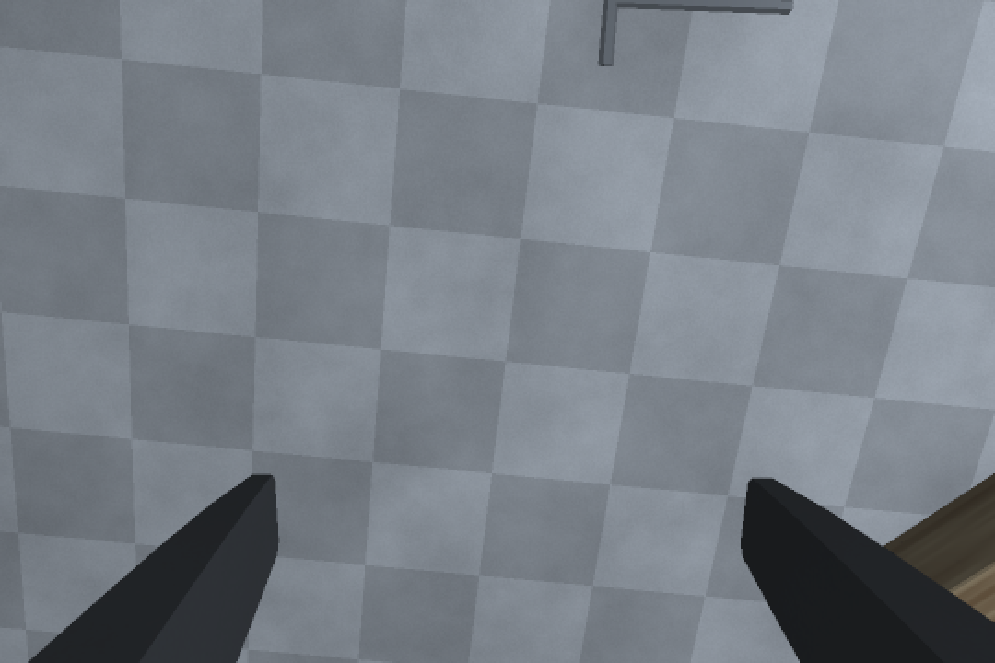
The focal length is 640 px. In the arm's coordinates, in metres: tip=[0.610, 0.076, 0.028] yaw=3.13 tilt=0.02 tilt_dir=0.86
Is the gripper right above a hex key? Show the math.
Hex key: pixel (677, 4)
Going straight down, the gripper lands at: (493, 327)
Gap right in the image ~ 0.060 m
Gap up in the image ~ 0.118 m
Image right, in the arm's axes = (cos(yaw), sin(yaw)) = (cos(3.13), sin(3.13)) = (-1.000, 0.012)
Image up, in the arm's axes = (-sin(yaw), cos(yaw)) = (-0.012, -1.000)
Move = gap right * image right + gap up * image up = 0.060 * (-1.000, 0.012) + 0.118 * (-0.012, -1.000) = (-0.061, -0.117) m
Goal = tip + move = (0.610, 0.076) + (-0.061, -0.117) = (0.549, -0.041) m
Distance to move = sqrt((-0.061)**2 + (-0.117)**2) = 0.132 m
Lined up (within 0.02 m)? 0.132 >= 0.02, so no
